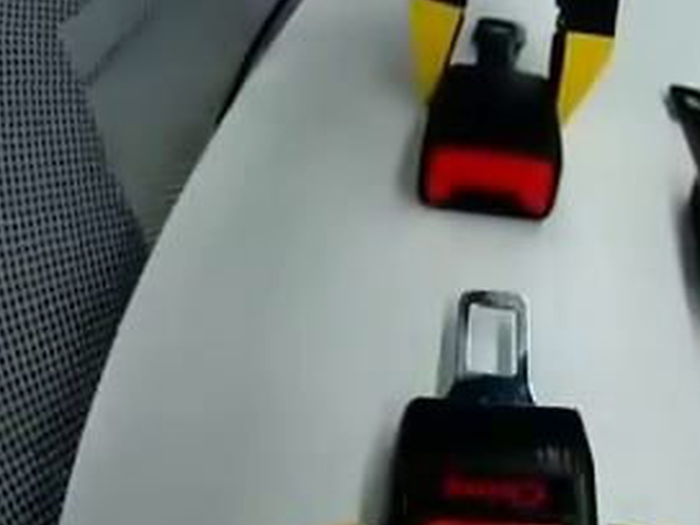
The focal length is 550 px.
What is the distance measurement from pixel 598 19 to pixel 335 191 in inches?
5.02

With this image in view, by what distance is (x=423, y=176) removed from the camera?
7.65 inches

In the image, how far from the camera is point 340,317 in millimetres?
176

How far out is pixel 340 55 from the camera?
0.275 metres

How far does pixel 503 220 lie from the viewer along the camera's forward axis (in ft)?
0.644

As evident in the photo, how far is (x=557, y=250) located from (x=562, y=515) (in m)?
0.107

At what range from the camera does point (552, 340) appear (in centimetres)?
16.4

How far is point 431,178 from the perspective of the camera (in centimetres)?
19.1

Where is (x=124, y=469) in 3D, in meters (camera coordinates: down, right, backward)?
(0.061, -0.071, -0.149)

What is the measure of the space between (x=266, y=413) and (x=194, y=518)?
0.039 metres

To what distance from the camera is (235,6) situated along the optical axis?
0.296 m

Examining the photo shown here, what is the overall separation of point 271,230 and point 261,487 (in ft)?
0.307

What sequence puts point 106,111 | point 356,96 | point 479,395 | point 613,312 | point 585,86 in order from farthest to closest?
1. point 356,96
2. point 106,111
3. point 585,86
4. point 613,312
5. point 479,395

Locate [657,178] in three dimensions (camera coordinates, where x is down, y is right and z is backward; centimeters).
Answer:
(-3.7, 13.0, -20.6)

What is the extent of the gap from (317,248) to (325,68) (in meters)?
0.119

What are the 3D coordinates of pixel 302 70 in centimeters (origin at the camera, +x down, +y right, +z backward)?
(-9.7, -2.7, -26.8)

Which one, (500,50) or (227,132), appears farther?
(500,50)

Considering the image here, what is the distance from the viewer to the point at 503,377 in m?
0.146

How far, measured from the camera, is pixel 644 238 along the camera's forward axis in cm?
18.6

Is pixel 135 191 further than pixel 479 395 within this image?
Yes

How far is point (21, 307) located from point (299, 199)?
0.373 ft

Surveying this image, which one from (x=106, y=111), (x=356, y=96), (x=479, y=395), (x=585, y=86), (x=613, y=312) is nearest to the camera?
(x=479, y=395)

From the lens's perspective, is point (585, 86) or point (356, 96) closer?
point (585, 86)
